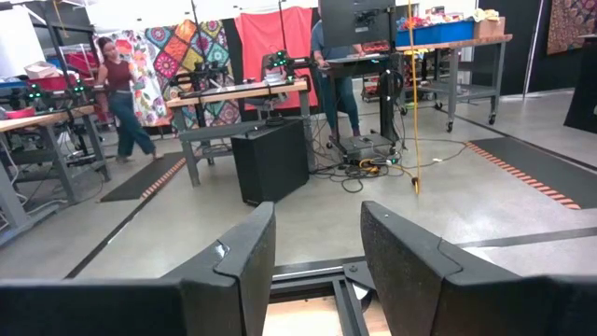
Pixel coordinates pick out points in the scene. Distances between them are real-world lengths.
The straight-line distance between the spot at pixel 499,152 and the spot at pixel 108,225 is 3.17 metres.
In this image, the depth of the spot at pixel 499,152 is roughly 2.53 metres.
In the depth comparison of the spot at pixel 108,225 and the spot at pixel 133,74, the closer one is the spot at pixel 108,225.
